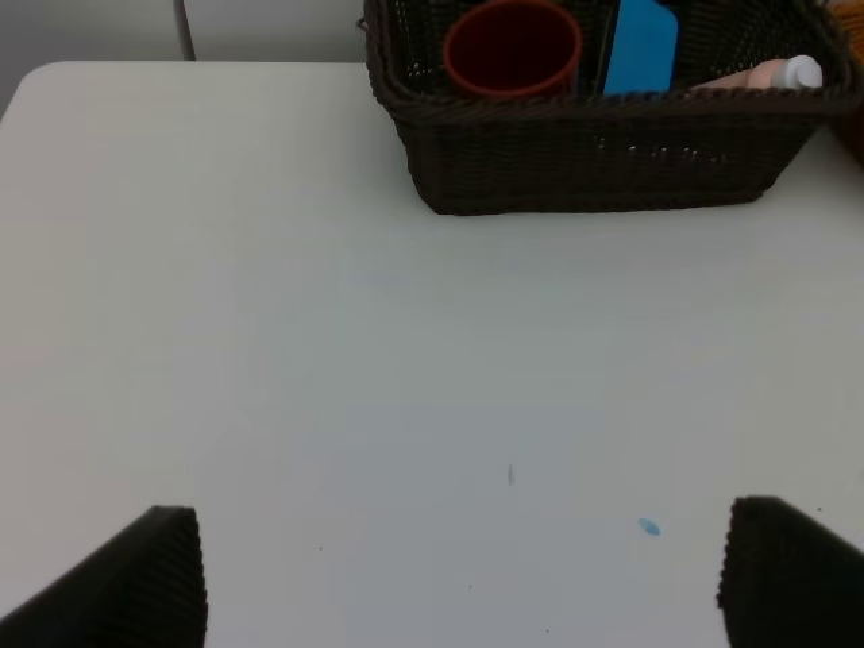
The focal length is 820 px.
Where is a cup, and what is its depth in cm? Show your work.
Pixel: (510, 47)
Endpoints: (444, 49), (581, 49)
Size in the image = 581 - 444 = 137 px
True size ≈ 8.2 cm
Depth = focal length · true size / size in the image = 820 · 8.2 / 137 = 49.1 cm
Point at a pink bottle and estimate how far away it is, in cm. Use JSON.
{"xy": [799, 73], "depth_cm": 48.2}
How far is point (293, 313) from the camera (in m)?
0.490
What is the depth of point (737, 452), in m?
0.444
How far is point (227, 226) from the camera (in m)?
0.534
